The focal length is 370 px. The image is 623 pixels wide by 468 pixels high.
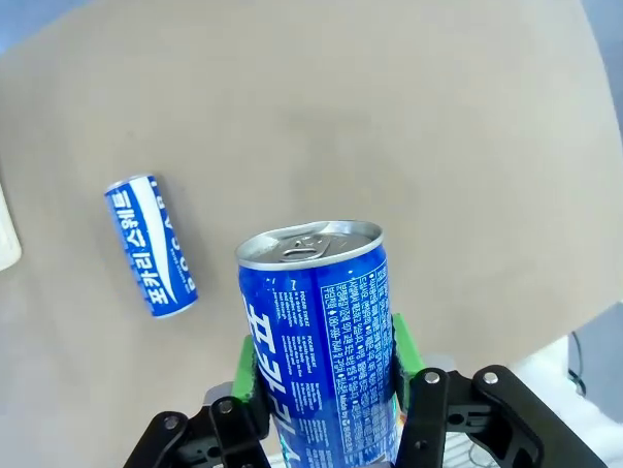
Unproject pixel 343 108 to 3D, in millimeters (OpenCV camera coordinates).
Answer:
(32, -123, 356)

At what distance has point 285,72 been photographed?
1.133 feet

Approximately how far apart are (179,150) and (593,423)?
647 millimetres

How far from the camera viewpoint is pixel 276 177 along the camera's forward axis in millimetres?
361

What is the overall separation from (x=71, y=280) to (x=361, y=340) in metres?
0.38

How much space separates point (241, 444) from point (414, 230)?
1.076 feet

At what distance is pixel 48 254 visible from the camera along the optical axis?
34.9cm

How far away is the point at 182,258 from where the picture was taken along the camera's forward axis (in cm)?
33.6

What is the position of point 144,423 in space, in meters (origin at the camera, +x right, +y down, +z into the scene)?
(-0.205, 0.231, 0.388)

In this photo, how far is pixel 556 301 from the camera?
1.375 feet

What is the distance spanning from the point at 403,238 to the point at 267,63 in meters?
0.23

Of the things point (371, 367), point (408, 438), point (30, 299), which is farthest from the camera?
point (30, 299)

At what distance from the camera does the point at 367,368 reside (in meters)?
0.11

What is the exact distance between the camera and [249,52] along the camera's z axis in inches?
13.33

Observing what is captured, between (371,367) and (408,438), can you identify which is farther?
(371,367)

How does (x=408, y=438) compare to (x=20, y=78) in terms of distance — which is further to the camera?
(x=20, y=78)

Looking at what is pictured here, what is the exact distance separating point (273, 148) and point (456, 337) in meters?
0.30

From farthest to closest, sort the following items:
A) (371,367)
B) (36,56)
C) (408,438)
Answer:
(36,56) > (371,367) > (408,438)

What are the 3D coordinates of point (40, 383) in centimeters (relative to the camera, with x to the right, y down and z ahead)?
(-35.3, 19.3, 36.9)

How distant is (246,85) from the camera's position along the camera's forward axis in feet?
1.13

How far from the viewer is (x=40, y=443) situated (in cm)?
38.0

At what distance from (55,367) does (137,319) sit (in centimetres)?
14.9

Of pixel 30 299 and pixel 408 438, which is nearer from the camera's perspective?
pixel 408 438
